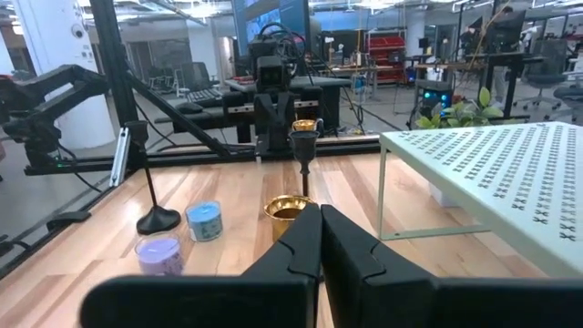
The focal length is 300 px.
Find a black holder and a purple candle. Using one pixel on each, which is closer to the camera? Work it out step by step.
Black holder: at (160, 220), depth: about 46.3 cm
Purple candle: at (157, 247), depth: about 35.9 cm
Comparison: 35.9 < 46.3
Closer: purple candle
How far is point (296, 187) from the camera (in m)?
0.591
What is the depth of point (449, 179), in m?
0.223
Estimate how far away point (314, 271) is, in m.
0.061
